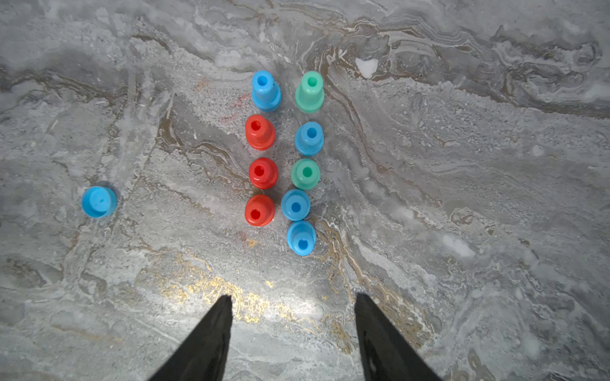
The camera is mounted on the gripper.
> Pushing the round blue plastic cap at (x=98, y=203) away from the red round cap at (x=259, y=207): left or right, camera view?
left
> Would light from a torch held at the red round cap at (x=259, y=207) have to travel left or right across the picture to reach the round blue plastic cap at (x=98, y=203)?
left
